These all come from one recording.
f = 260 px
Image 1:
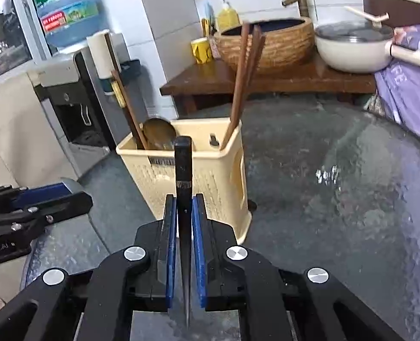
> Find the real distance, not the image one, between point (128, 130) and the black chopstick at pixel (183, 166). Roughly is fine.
1050 mm
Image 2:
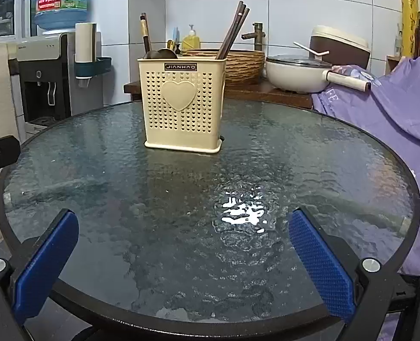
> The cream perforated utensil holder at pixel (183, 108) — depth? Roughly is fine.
419 mm
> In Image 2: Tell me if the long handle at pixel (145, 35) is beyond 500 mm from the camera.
no
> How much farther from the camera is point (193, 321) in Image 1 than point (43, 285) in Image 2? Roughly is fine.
203 mm
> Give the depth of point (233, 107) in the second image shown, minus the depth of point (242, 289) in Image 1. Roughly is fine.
658 mm
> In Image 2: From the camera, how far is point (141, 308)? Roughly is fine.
184 mm
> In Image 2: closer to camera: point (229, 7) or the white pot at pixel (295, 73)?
the white pot at pixel (295, 73)
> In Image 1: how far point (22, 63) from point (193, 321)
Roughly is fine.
1246 mm
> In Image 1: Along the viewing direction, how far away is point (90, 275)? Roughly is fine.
73 mm
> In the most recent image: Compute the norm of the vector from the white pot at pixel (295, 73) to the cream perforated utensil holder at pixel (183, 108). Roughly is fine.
648 mm
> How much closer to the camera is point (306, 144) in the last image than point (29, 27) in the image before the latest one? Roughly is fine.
370 mm
